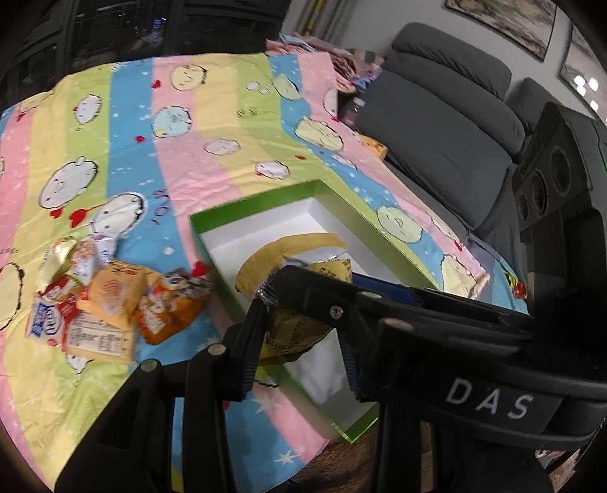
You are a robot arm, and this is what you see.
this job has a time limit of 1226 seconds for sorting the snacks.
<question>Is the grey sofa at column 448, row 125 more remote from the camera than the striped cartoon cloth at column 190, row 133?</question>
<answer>yes</answer>
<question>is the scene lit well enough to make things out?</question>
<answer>yes, bright indoor light</answer>
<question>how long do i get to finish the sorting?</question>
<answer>1226 seconds</answer>
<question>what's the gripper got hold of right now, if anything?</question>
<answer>it's holding a crinkly yellow-gold packet.</answer>
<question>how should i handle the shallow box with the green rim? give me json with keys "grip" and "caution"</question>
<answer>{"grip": "hold it by the rim on opposite sides", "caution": "keep it level and don't squeeze the walls hard"}</answer>
